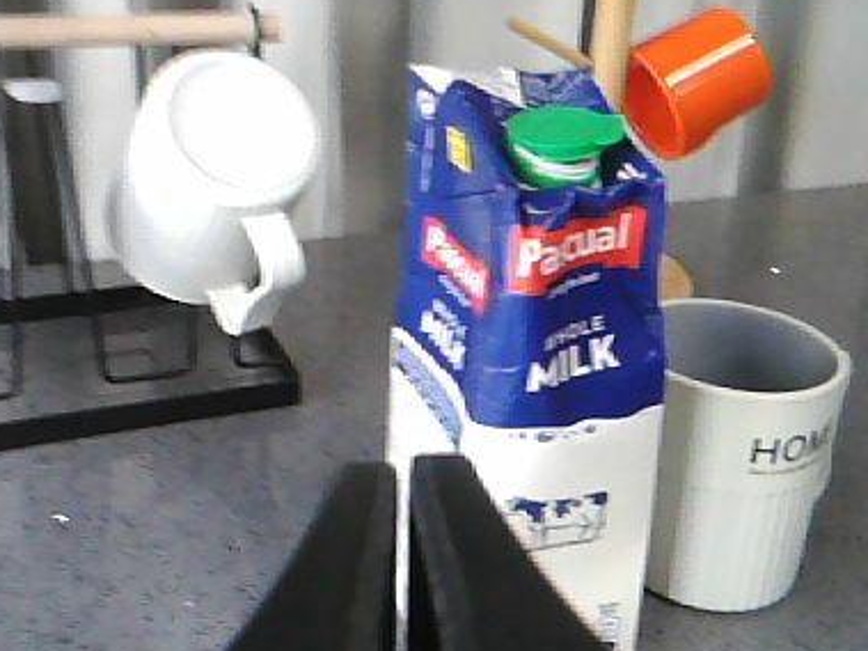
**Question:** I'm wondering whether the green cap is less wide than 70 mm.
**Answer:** yep

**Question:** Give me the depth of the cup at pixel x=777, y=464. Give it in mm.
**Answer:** 403 mm

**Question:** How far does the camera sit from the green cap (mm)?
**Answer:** 321 mm

